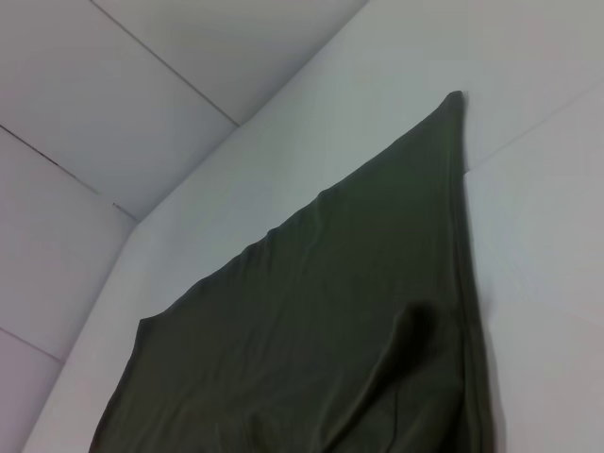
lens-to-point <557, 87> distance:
15 in
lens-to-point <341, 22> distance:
37 in
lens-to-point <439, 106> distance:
20 in
